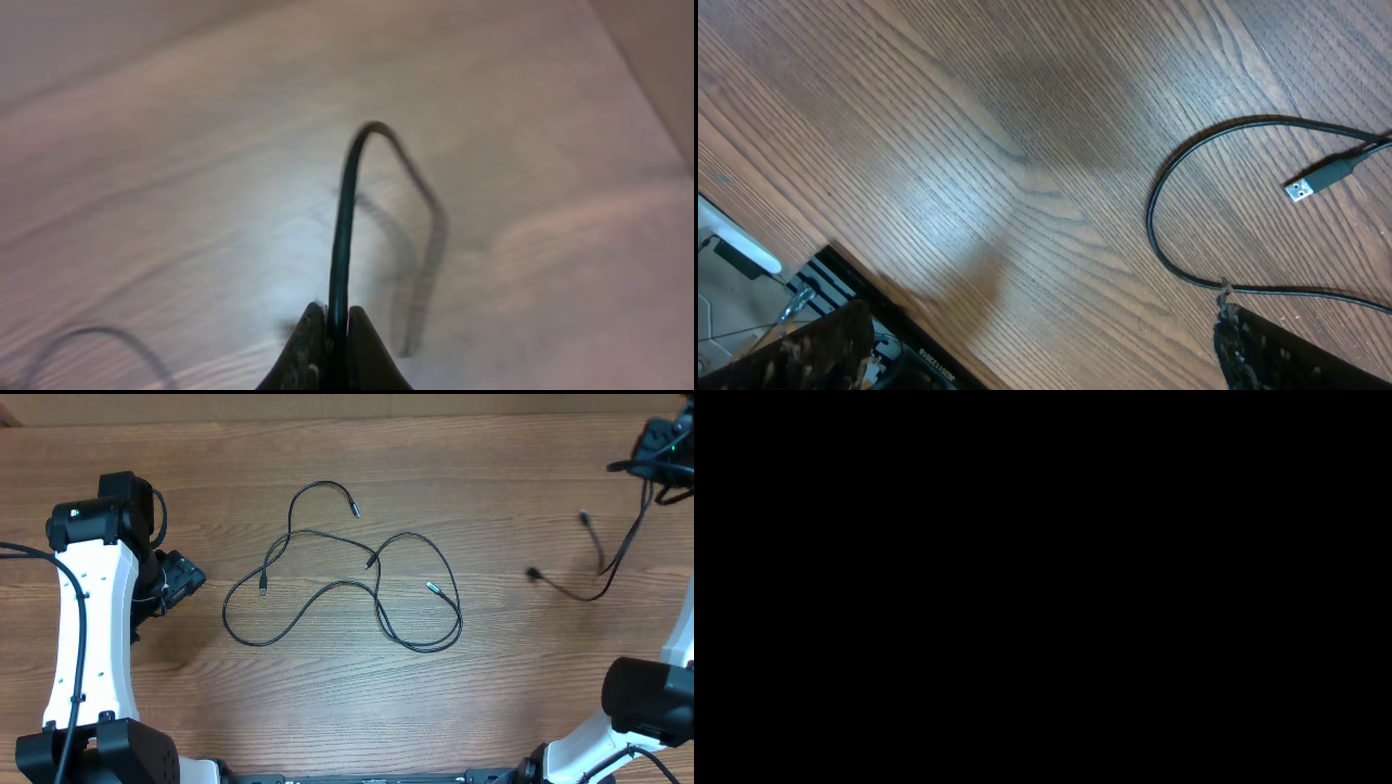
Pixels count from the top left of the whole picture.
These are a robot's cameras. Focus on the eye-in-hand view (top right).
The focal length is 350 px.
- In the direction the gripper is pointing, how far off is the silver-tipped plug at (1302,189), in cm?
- approximately 15cm
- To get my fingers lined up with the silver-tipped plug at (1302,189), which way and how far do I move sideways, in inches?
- right 7in
